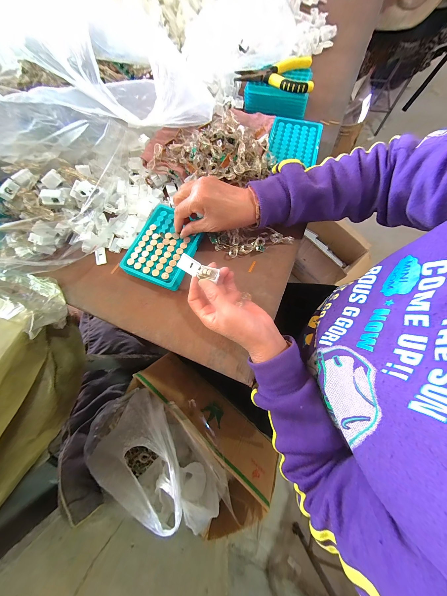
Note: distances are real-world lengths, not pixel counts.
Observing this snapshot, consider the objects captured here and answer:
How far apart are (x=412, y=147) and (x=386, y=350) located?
25.1 centimetres

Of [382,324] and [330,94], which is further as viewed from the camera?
[330,94]

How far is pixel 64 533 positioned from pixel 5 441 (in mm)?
347

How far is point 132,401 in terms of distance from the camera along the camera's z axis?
1.368 ft

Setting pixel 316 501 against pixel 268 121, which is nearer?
pixel 316 501

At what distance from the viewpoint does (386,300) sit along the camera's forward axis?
217mm

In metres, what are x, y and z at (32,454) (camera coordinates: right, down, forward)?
(-0.375, 0.308, 0.369)

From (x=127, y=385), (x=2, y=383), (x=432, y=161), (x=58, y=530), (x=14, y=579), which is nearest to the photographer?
(x=432, y=161)

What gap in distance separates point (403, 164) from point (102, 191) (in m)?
0.42

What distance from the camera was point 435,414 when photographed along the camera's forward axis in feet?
0.43

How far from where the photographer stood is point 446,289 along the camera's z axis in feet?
0.54

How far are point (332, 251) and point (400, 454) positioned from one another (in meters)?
1.12

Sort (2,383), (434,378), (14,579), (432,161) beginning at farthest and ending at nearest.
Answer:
(14,579) > (2,383) > (432,161) > (434,378)

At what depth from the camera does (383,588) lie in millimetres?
137

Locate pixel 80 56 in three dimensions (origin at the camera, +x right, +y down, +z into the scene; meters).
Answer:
(-0.160, -0.271, 0.211)

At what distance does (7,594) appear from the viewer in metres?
0.35

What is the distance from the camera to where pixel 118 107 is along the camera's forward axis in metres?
0.25

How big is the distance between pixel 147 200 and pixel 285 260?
0.27 meters

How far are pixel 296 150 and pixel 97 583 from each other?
3.099 ft

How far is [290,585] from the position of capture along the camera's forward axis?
695mm

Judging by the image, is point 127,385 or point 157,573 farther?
point 127,385

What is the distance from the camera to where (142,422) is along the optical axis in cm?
36.7

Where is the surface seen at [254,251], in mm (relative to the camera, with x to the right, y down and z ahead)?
(52, -78, 317)
